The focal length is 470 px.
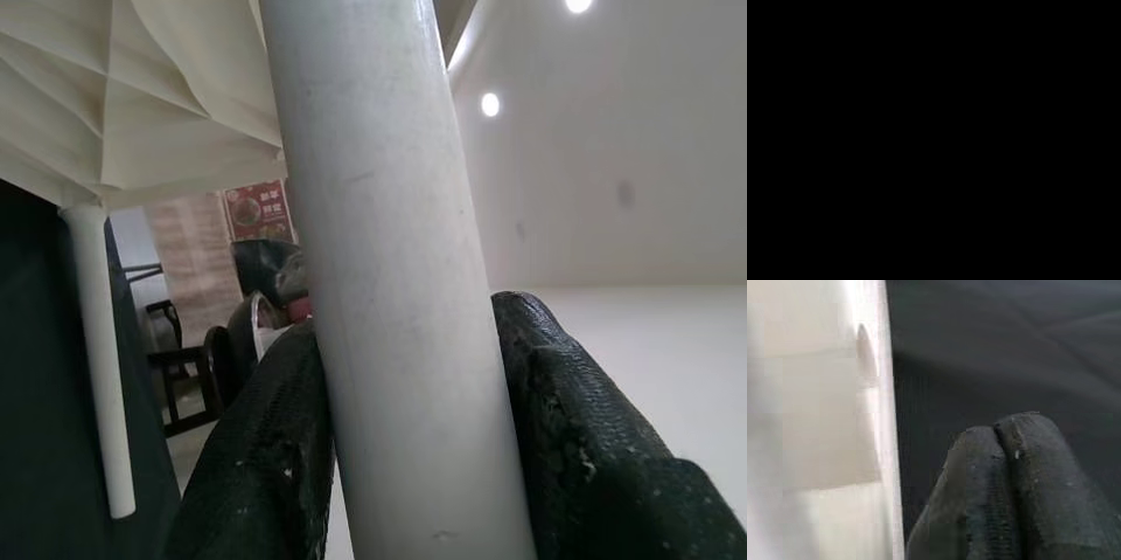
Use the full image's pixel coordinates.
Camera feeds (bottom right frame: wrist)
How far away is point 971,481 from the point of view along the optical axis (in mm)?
70

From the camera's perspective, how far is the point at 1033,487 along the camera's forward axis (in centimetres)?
6.8

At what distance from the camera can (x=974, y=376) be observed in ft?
0.954

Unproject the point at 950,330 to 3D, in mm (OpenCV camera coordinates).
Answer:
(13, -68, 351)

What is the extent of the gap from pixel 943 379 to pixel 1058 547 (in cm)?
23.6

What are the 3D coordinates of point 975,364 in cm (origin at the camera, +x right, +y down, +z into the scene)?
(2.7, -3.6, 30.3)

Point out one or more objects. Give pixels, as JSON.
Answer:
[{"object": "tabletop", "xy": [816, 349]}]

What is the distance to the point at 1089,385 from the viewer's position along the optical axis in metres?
0.271

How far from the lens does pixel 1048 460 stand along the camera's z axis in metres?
0.072

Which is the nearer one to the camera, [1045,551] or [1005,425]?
[1045,551]

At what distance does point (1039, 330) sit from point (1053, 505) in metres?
0.291

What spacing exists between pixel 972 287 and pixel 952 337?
10.2 cm

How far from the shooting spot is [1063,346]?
0.314 metres

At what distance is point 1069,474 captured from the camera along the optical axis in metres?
0.070

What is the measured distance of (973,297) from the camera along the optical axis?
1.305 ft

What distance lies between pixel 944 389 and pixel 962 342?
0.064 meters
